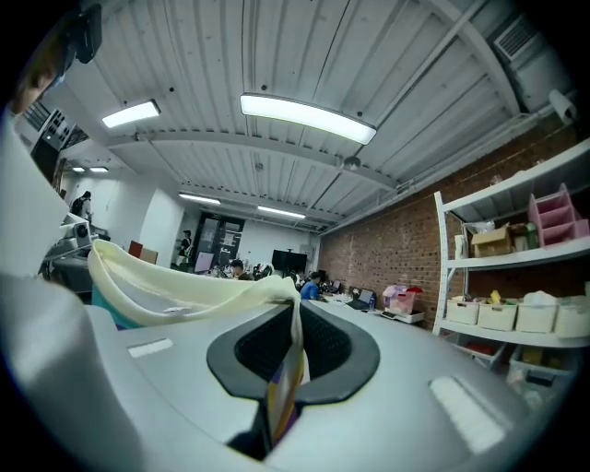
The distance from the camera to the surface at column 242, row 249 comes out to 4.42 m.
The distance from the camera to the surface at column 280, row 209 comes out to 3.35 m.
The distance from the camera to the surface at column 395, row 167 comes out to 1.73 m.
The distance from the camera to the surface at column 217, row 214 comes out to 4.43 m.
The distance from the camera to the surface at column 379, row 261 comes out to 2.18 m.
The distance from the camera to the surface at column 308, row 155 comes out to 1.73 m.
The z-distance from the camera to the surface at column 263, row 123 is 1.44 m.
